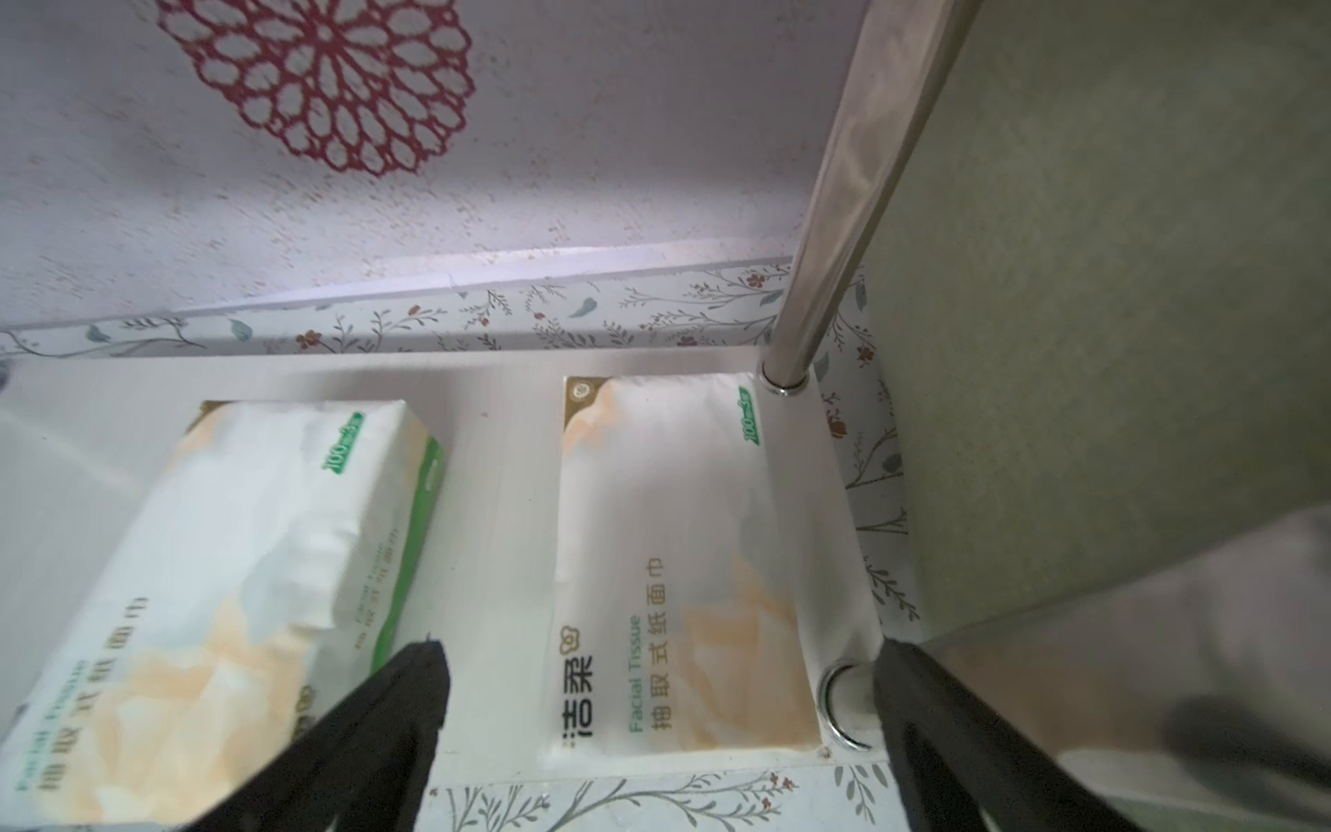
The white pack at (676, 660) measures 0.08 meters across.
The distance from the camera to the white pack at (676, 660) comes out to 0.15 meters.
